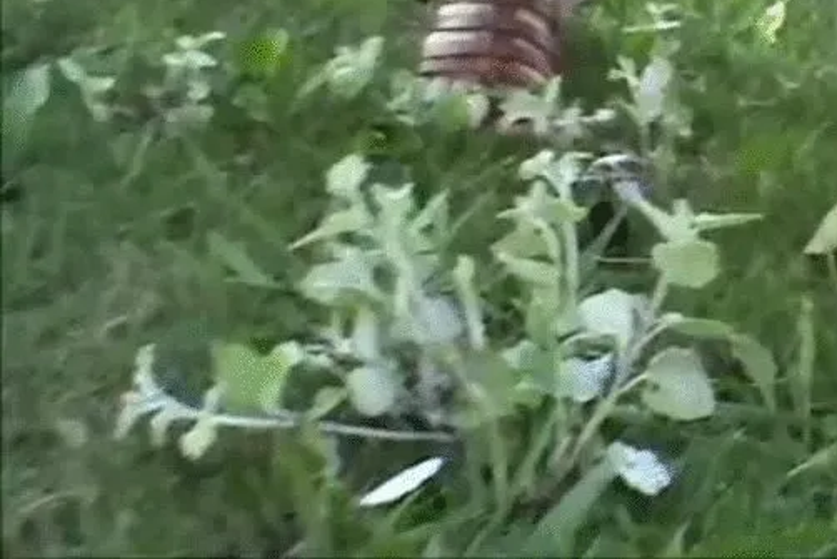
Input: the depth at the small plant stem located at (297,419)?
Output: ~157.7 cm
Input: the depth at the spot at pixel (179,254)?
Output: ~170.1 cm
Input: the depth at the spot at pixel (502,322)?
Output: ~171.8 cm
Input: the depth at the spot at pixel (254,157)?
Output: ~183.8 cm
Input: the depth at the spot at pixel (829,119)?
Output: ~209.5 cm
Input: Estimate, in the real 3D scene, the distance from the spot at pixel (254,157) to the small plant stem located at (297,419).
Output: ~30.5 cm
